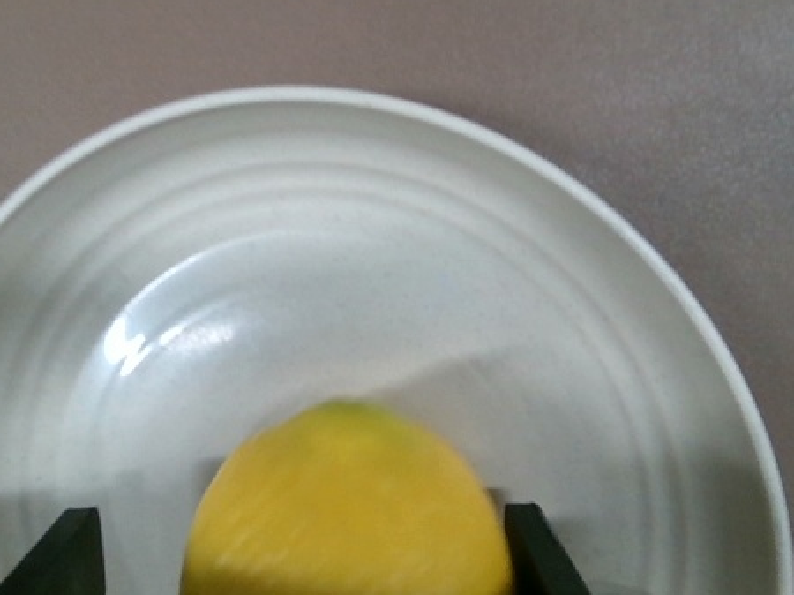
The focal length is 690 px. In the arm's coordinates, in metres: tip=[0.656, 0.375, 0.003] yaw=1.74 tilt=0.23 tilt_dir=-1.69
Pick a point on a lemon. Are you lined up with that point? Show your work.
Lemon: at (346, 546)
Going straight down, the gripper lands at: (305, 514)
Offset right in the image ≈ 0.019 m
Offset up in the image ≈ 0.011 m, ignoring height (the point only appears below the landing spot because of the viewpoint)
Image right, in the arm's axes = (cos(yaw), sin(yaw)) = (cos(1.74), sin(1.74)) = (-0.168, 0.986)
Image up, in the arm's axes = (-sin(yaw), cos(yaw)) = (-0.986, -0.168)
Move = offset right × image right + offset up × image up = 0.019 × (-0.168, 0.986) + 0.011 × (-0.986, -0.168) = (-0.014, 0.017) m
Goal = tip + move = (0.656, 0.375) + (-0.014, 0.017) = (0.642, 0.392) m
Distance to move = √((-0.014)² + 0.017²) = 0.022 m
Lined up (within 0.02 m)? 0.022 ≥ 0.02, so no
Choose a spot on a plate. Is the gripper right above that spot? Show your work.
Plate: at (313, 244)
Going straight down, the gripper lands at: (305, 514)
Offset right in the image ≈ 0.003 m
Offset up in the image ≈ 0.065 m
Image right, in the arm's axes = (cos(yaw), sin(yaw)) = (cos(1.74), sin(1.74)) = (-0.168, 0.986)
Image up, in the arm's axes = (-sin(yaw), cos(yaw)) = (-0.986, -0.168)
Move = offset right × image right + offset up × image up = 0.003 × (-0.168, 0.986) + 0.065 × (-0.986, -0.168) = (-0.065, -0.008) m
Goal = tip + move = (0.656, 0.375) + (-0.065, -0.008) = (0.591, 0.367) m
Distance to move = √((-0.065)² + (-0.008)²) = 0.065 m
Lined up (within 0.02 m)? 0.065 ≥ 0.02, so no
